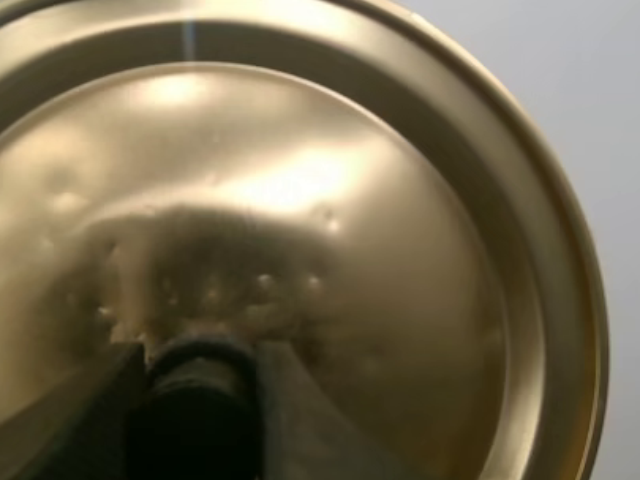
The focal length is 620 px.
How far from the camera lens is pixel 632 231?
0.56 meters

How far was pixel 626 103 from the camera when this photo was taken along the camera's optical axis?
571mm

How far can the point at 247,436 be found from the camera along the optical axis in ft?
0.38

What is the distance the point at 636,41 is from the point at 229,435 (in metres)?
0.59

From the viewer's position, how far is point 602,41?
0.58 m

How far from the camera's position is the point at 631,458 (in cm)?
55.3

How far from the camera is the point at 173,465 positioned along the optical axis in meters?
0.12

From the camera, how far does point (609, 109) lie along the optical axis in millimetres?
573

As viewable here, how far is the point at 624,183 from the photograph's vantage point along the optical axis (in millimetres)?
565

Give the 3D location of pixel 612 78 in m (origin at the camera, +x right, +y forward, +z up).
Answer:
(0.263, 0.575, 0.148)

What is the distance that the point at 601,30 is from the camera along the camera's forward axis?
0.58m

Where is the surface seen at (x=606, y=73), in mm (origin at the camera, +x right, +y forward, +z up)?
(258, 576, 152)

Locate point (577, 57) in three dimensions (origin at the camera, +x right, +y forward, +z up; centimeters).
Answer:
(23.6, 58.1, 16.9)
